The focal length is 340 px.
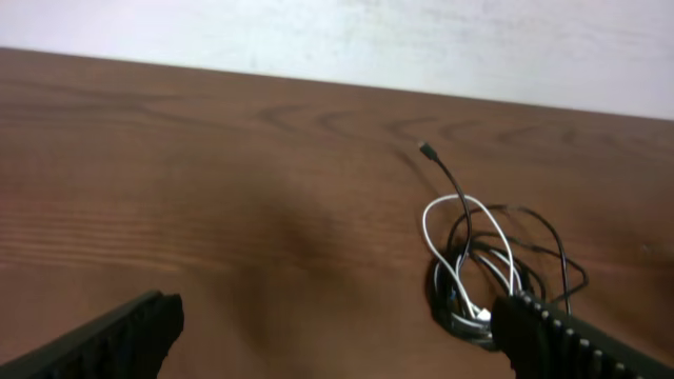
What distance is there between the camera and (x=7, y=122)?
1.421 feet

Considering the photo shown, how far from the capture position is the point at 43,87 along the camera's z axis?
1.565 feet

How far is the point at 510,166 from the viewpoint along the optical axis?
1.782ft

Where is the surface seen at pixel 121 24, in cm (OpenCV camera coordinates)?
(-31.7, -24.0, 49.2)

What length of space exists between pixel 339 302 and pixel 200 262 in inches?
6.15

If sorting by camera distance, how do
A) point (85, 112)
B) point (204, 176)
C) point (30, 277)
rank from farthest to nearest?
point (85, 112) > point (204, 176) > point (30, 277)

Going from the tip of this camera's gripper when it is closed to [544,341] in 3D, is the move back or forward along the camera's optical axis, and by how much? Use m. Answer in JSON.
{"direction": "back", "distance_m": 0.023}

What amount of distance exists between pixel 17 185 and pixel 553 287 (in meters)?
0.65

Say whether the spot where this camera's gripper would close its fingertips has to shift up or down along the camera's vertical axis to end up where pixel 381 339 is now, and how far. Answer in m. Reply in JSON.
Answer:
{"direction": "down", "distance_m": 0.121}

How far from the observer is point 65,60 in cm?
51.6

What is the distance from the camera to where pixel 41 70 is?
49.7cm

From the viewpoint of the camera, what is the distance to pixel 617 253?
475 mm

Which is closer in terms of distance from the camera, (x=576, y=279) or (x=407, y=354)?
(x=407, y=354)

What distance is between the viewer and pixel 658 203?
1.809 feet

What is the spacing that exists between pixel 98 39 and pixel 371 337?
568mm

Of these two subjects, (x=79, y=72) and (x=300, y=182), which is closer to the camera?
(x=300, y=182)

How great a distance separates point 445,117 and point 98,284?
0.54m

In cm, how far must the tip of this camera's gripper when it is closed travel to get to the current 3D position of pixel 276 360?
27.1

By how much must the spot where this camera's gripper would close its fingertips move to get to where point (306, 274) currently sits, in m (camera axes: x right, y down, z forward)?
(-0.036, 0.060, 0.287)

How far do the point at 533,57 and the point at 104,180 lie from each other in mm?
670

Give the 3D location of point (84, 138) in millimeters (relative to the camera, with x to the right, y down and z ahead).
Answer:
(-330, -67, 438)

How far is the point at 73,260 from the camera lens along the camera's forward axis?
34.7cm

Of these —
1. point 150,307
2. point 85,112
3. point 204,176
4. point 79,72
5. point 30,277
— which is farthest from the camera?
point 79,72

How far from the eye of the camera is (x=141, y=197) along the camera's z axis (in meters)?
0.40

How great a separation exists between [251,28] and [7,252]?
40.1cm

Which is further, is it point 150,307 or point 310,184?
point 310,184

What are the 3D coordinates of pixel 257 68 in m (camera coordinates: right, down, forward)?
(-0.136, -0.200, 0.563)
